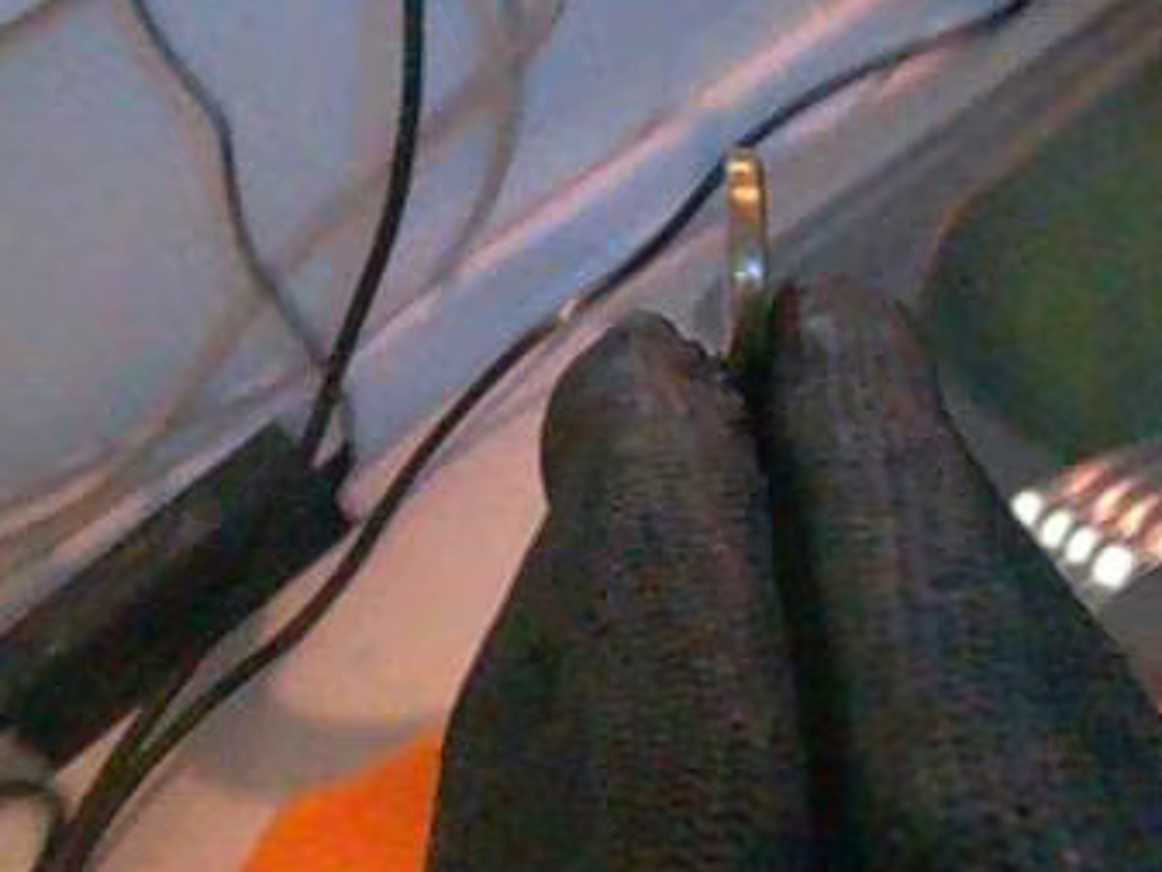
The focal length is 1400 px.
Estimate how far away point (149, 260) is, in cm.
47.6
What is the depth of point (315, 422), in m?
0.480
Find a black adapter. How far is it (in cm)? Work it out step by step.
Location: (256, 515)
Edges: (9, 718), (322, 469)
Span in the image = √((322 − 9)² + (718 − 469)²) = 400 px
True span ≈ 12.7 cm
Depth = focal length × true span ÷ span in the image = 1400 × 12.7 ÷ 400 = 44.5 cm
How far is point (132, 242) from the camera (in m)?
0.472
